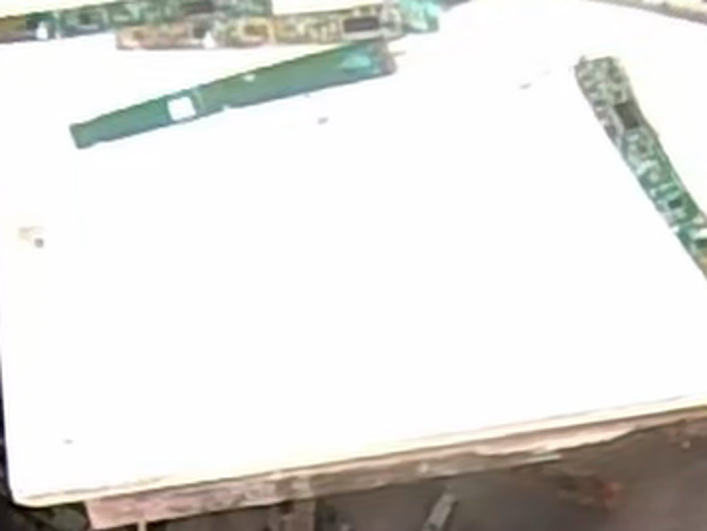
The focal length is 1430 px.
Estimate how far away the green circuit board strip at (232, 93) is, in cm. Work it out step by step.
Edge pixels: (69, 132), (392, 54)
True size ~ 10.1 cm
Size in the image = sqrt((392 - 69)**2 + (132 - 54)**2) = 332 px
Distance = focal length * true size / size in the image = 1430 * 10.1 / 332 = 43.5 cm
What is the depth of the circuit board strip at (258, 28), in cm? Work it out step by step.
Edge pixels: (116, 44), (437, 18)
True size ~ 10.2 cm
Size in the image = sqrt((437 - 116)**2 + (44 - 18)**2) = 322 px
Distance = focal length * true size / size in the image = 1430 * 10.2 / 322 = 45.3 cm
